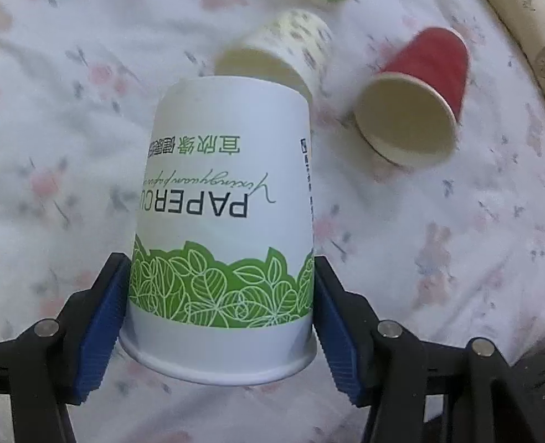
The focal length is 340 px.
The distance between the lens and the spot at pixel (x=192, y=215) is 0.086 metres.
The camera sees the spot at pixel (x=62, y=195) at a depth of 0.187 metres.
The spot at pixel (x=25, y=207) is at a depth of 0.175 metres.
